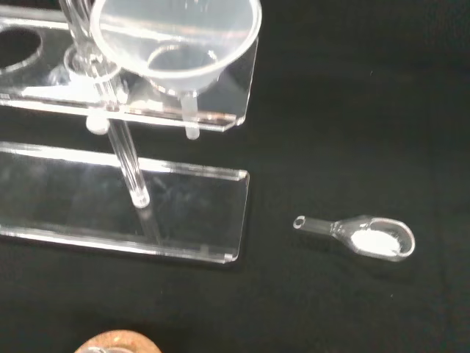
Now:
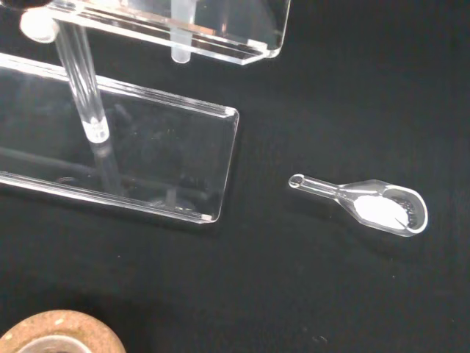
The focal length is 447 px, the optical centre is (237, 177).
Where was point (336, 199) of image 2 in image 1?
[334, 235]
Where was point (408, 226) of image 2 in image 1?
[399, 252]
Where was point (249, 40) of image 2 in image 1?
[225, 114]
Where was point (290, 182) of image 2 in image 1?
[294, 224]
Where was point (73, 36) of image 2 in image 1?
[119, 129]
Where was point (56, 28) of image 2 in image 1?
[108, 124]
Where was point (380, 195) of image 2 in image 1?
[369, 227]
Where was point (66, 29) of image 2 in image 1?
[114, 124]
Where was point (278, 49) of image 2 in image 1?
[243, 117]
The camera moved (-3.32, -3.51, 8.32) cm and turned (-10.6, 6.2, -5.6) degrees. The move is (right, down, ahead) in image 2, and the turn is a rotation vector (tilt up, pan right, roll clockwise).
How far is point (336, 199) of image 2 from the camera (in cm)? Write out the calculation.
Same point in image 1: (334, 235)
Lens distortion: small
Without the rotation = (334, 235) rotated by (10.6, -6.2, 5.6) degrees = (282, 158)
Parallax in x = 282 - 336 = -54 px
Pixels from centre = 282 - 237 = 45 px
Depth = (focal length * move right - pixels from centre * move ahead) / parallax = (447 * (-3.32) - 45 * 8.32) / (-54) = (-1484.04 - 374.4) / (-54) = -1858.44 / (-54) = 34.4 cm
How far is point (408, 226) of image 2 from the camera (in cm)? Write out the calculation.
Same point in image 1: (399, 252)
Lens distortion: small
Without the rotation = (399, 252) rotated by (10.6, -6.2, 5.6) degrees = (340, 180)
Parallax in x = 340 - 408 = -68 px
Pixels from centre = 340 - 237 = 103 px
Depth = (focal length * move right - pixels from centre * move ahead) / parallax = (447 * (-3.32) - 103 * 8.32) / (-68) = (-1484.04 - 856.96) / (-68) = -2341 / (-68) = 34.4 cm
